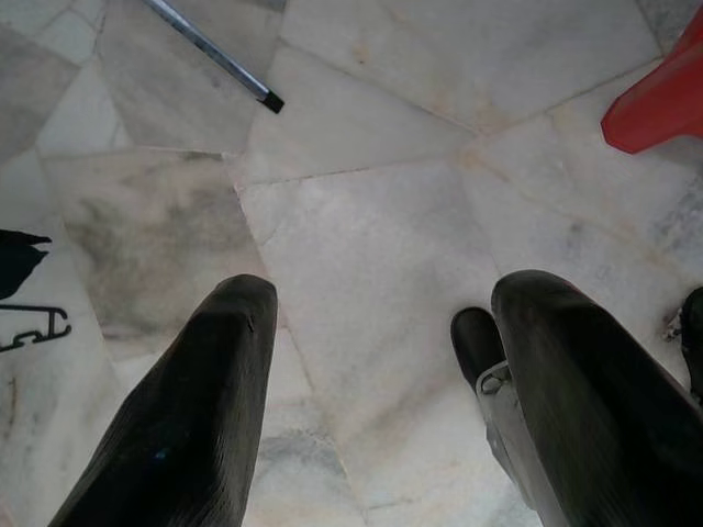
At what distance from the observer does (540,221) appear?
2.043 ft

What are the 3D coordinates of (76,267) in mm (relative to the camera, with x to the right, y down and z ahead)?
(-466, 8, 739)

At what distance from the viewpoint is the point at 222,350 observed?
0.066 metres

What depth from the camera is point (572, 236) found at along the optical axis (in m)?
0.617

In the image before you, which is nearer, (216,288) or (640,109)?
(216,288)

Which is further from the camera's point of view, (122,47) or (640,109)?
(122,47)

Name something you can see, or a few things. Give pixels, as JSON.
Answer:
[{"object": "black hanger", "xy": [33, 326]}]

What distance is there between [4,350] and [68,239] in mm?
224

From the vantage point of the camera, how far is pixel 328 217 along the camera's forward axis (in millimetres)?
667

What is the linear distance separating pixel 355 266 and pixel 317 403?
21.2cm

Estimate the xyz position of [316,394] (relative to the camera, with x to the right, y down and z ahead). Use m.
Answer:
(-0.060, 0.197, 0.667)

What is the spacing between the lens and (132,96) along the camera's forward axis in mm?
727

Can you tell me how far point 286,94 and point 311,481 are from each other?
0.584 meters

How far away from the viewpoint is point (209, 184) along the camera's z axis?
2.291ft

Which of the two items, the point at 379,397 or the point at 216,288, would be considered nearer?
the point at 216,288

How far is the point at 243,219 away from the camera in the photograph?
688 mm

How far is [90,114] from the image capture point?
2.437 ft

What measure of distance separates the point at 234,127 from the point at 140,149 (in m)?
0.166
